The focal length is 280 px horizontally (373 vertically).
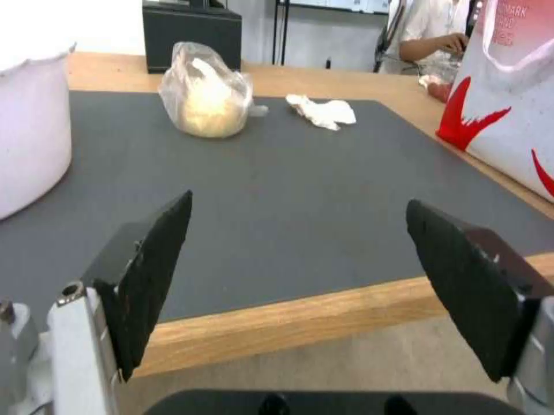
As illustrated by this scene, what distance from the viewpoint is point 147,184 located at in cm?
28.7

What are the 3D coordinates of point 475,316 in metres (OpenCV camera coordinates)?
(0.061, 0.025, 0.085)

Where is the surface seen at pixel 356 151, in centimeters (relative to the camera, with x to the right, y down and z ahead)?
(11.4, -6.1, 39.7)

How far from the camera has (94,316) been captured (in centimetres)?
7.2

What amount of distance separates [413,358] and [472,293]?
1.149 meters

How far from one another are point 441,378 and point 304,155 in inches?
39.34

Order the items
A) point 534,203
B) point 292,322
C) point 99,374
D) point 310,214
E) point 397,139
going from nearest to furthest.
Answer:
1. point 99,374
2. point 292,322
3. point 310,214
4. point 534,203
5. point 397,139

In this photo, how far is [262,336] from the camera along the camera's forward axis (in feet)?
0.621

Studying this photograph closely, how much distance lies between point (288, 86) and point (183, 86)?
344 millimetres

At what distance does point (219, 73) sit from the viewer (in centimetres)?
37.2

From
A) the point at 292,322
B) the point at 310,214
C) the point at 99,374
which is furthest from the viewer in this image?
the point at 310,214

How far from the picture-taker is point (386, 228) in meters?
0.274

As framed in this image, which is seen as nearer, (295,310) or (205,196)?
(295,310)

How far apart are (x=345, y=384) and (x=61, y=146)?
95.6 cm

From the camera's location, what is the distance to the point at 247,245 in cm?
23.7

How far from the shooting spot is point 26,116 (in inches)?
8.40

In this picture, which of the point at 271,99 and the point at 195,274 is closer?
the point at 195,274

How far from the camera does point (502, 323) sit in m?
0.075

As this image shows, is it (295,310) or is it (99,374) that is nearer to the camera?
(99,374)

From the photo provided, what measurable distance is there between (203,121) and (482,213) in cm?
33.4

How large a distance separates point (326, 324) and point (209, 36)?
0.545 metres

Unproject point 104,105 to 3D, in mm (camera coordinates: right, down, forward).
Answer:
(-258, -118, 421)

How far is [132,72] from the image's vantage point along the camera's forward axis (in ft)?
1.886
